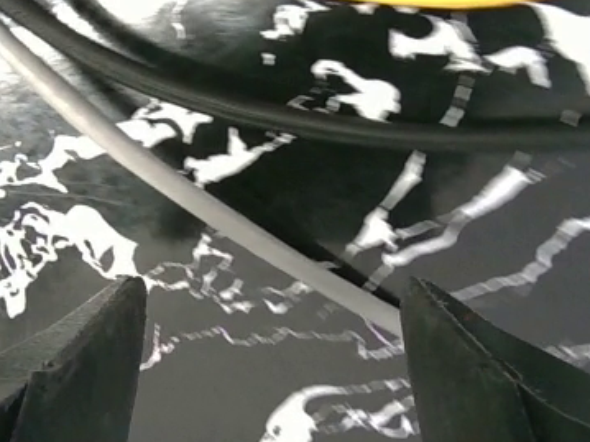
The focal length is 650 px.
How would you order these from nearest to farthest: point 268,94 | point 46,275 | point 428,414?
point 428,414 → point 268,94 → point 46,275

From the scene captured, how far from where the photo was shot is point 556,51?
144mm

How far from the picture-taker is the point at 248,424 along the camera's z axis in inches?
7.53

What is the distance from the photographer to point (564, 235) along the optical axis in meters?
0.16

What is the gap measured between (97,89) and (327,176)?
0.06 m

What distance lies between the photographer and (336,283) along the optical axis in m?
0.17

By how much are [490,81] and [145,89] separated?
0.08 meters

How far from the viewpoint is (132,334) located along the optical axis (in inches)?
5.35

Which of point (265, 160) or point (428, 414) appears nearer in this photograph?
point (428, 414)

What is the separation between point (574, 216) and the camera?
16.2 cm

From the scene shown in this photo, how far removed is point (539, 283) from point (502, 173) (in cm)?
3.4

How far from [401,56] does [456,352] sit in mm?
70

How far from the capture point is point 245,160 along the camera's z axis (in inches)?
6.15

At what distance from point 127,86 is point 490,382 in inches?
4.10

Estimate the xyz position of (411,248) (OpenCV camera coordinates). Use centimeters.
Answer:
(3.0, 0.7, 16.6)

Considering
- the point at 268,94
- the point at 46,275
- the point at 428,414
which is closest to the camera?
the point at 428,414

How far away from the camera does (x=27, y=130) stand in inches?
6.06

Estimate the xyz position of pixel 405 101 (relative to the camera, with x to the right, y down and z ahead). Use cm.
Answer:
(2.5, -2.8, 14.9)

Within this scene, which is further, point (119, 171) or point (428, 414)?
point (119, 171)

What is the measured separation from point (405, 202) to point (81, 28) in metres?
0.09

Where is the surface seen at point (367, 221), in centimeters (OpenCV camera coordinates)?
(1.8, 0.0, 16.3)

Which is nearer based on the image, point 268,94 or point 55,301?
point 268,94

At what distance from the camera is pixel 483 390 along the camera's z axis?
0.09m
